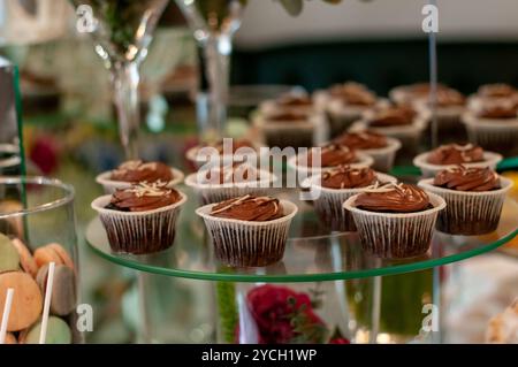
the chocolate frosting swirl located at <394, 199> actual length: 5.0 centimetres
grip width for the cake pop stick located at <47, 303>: 0.4 centimetres
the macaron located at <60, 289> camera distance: 87.0 centimetres
